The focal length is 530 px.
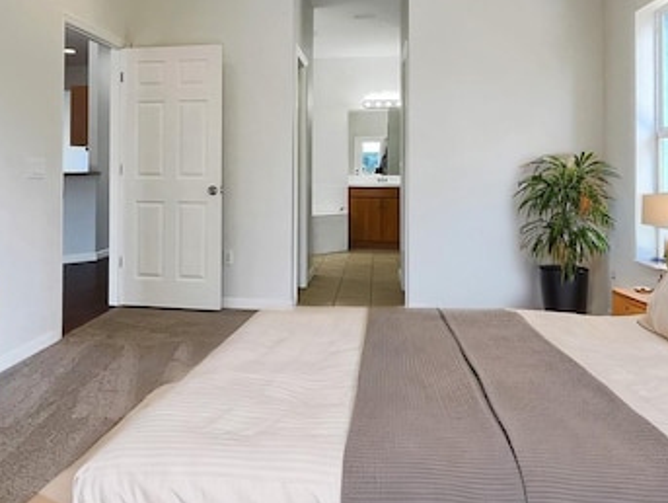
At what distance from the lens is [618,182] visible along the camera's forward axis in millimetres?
3850

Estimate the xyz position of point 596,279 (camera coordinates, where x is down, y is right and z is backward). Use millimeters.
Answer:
(172, 1949, -4228)

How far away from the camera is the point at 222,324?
4.04 metres

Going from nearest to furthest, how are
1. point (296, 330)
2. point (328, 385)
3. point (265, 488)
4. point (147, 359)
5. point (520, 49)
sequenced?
point (265, 488)
point (328, 385)
point (296, 330)
point (147, 359)
point (520, 49)

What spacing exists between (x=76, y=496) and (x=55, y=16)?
3.14m

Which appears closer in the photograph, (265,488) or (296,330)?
(265,488)

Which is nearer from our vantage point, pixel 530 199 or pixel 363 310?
pixel 363 310

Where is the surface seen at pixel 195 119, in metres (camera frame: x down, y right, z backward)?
(-1.08, -1.13, -4.16)

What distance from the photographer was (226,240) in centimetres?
445

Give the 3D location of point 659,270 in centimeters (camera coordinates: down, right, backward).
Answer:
(8, 193, -340)

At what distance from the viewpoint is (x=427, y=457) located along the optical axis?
46.5 inches

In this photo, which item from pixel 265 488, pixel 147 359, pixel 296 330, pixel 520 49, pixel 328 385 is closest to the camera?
pixel 265 488

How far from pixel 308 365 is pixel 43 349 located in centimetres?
244

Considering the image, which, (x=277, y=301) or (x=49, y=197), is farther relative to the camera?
(x=277, y=301)

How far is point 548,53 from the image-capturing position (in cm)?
395

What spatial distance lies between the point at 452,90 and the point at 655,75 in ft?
4.25

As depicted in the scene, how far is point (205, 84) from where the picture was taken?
4097 millimetres

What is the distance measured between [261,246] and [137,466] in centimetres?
331

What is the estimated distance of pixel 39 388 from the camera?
283 centimetres

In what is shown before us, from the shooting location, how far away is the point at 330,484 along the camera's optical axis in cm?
113

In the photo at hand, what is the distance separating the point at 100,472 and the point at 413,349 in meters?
1.04

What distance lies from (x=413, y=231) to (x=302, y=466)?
3.14 metres

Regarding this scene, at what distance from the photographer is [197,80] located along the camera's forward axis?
410 centimetres
